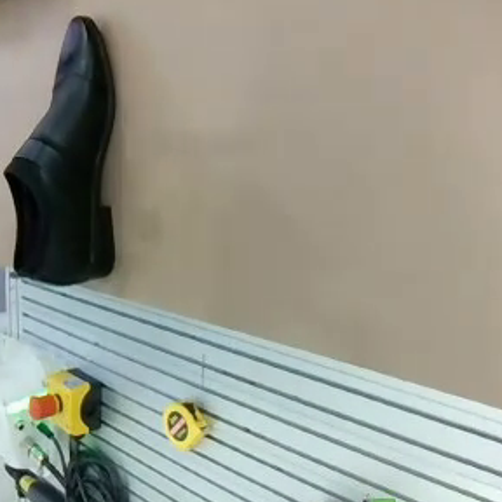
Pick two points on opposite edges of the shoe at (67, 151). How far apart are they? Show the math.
Actual size ≈ 8.6 cm
Edges: (18, 151), (105, 151)
Apparent size = 105 - 18 = 87 px
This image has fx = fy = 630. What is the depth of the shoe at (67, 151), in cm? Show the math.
Distance from the camera = focal length * actual size / apparent size = 630 * 8.6 / 87 = 62.3 cm
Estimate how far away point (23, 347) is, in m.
1.103
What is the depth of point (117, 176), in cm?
61.7
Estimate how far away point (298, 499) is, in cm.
69.0
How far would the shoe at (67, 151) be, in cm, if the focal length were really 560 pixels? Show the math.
Distance from the camera = focal length * actual size / apparent size = 560 * 8.6 / 87 = 55.4 cm
